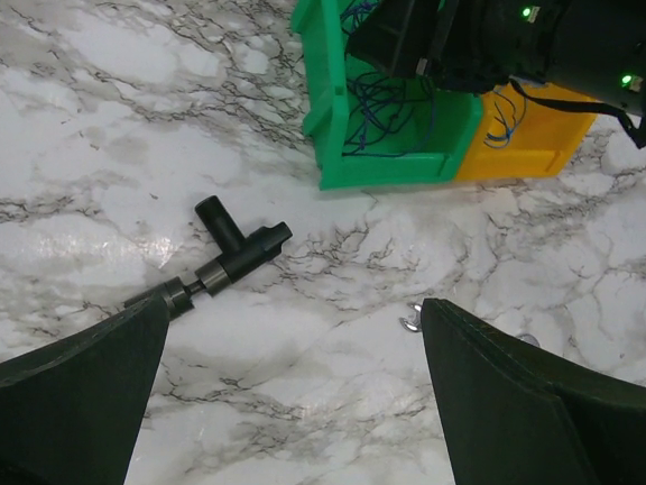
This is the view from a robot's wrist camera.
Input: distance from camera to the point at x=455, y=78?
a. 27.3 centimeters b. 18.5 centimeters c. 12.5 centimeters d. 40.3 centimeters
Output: a.
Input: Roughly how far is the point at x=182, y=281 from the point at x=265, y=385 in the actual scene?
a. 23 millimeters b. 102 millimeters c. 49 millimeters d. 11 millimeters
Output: b.
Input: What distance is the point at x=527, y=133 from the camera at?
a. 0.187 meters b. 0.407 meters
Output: b.
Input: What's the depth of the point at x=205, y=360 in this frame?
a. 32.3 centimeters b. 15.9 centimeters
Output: a.
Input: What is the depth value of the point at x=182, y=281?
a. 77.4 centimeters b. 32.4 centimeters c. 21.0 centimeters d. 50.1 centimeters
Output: b.
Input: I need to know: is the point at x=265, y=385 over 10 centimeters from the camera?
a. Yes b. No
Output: a.
